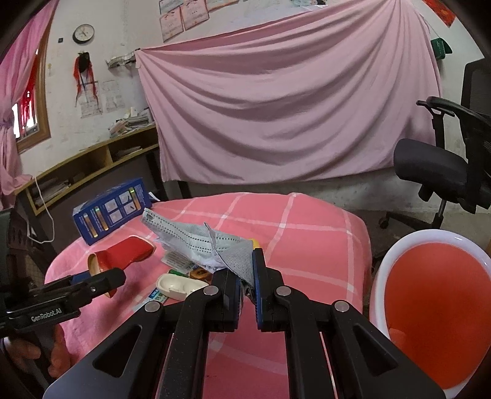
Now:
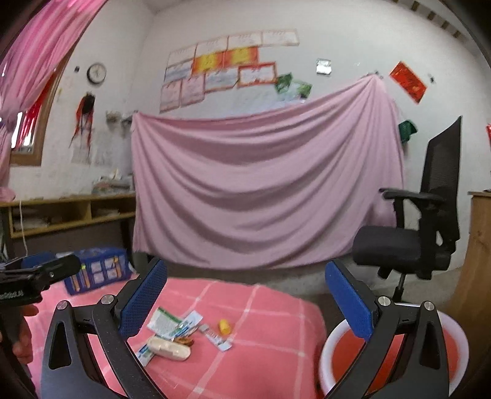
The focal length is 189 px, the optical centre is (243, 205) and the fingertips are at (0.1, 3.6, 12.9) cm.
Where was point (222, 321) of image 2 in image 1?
[252, 242]
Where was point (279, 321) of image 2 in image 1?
[322, 237]
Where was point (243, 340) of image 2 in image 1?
[279, 265]
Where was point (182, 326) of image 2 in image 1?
[202, 255]
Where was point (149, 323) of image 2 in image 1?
[164, 257]
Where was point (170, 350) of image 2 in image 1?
[184, 291]
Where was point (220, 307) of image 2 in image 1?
[250, 223]
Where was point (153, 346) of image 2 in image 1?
[163, 288]
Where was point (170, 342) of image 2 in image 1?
[185, 278]
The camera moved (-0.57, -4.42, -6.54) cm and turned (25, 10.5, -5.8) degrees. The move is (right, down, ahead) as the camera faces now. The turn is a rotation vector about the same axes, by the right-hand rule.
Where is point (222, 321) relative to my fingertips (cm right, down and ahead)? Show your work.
Match in image 1: (252, 242)
Lens distortion: too large to triangulate
Depth by eye ≈ 26.1 cm
Right of the camera ≈ -3.4 cm
Down from the camera ≈ 18.7 cm
Offset = (right, down, depth) - fingertips = (-3.4, 18.7, 26.1) - (0.1, 3.6, 12.9) = (-3.5, 15.1, 13.2) cm
Between the fingers? no
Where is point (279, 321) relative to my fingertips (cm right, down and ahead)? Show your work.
Match in image 1: (322, 237)
Lens distortion: too large to triangulate
Depth by eye ≈ 27.4 cm
Right of the camera ≈ 6.2 cm
Down from the camera ≈ 19.8 cm
Offset = (right, down, depth) - fingertips = (6.2, 19.8, 27.4) - (0.1, 3.6, 12.9) = (6.1, 16.2, 14.5) cm
Between the fingers? no
